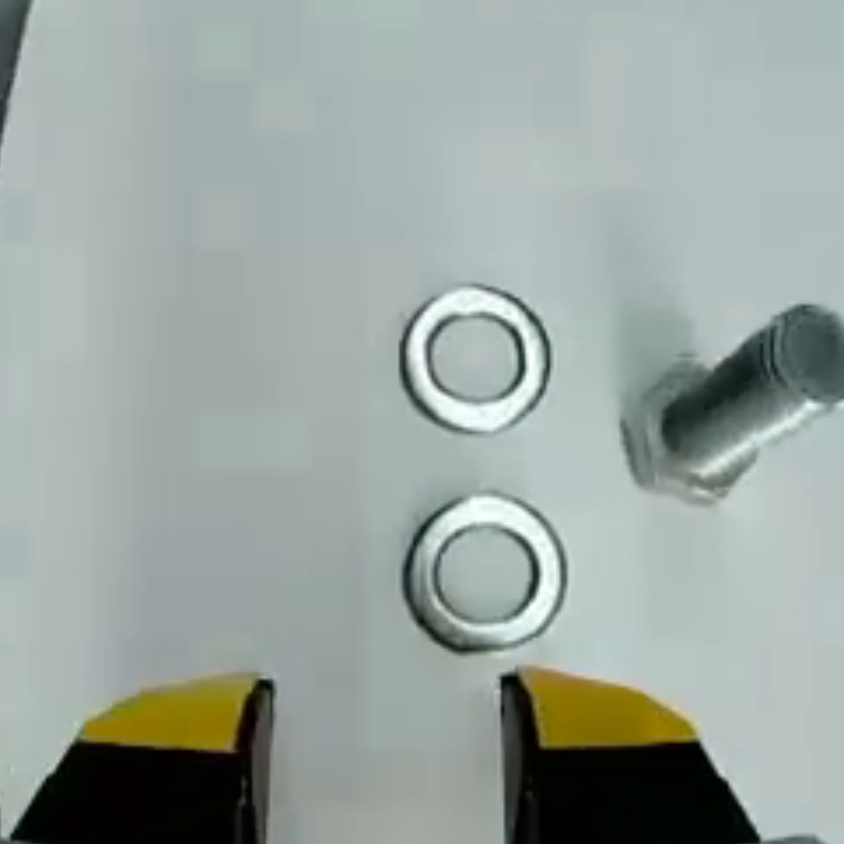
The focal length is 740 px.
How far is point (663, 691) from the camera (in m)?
0.148
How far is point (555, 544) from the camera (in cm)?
16.2
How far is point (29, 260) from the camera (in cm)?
19.7
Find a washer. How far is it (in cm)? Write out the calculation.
Position in the image: (460, 411)
Edge pixels: (404, 360), (548, 360)
Span in the image = 548 - 404 = 144 px
Physical span ≈ 3.5 cm
Distance = focal length · physical span / span in the image = 740 · 3.5 / 144 = 18.0 cm
